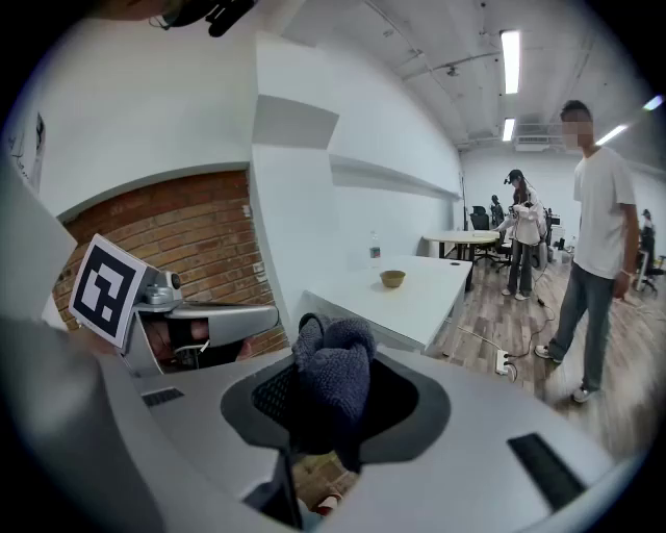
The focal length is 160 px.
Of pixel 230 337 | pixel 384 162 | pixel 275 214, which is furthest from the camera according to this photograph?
pixel 384 162

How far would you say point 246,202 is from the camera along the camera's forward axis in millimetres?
732

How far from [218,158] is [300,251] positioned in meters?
0.582

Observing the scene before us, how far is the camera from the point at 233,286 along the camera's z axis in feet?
2.463

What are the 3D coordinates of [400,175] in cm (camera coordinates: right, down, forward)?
(66.6, -96.3, 144.3)

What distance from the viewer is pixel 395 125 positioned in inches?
50.41

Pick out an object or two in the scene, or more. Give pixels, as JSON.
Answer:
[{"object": "bowl", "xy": [391, 278]}]

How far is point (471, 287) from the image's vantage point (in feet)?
6.022

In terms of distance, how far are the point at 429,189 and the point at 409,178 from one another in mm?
813

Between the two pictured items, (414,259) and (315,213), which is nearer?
(315,213)

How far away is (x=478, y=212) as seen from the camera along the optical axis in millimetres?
2357

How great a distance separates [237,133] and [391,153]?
130.3cm

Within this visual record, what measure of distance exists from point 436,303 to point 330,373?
54.8 cm

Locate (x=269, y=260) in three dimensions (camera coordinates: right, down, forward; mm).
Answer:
(-327, -34, 732)

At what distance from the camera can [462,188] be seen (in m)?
3.083

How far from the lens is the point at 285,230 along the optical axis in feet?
2.322

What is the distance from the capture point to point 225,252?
0.707m

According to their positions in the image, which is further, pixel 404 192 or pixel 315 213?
pixel 404 192
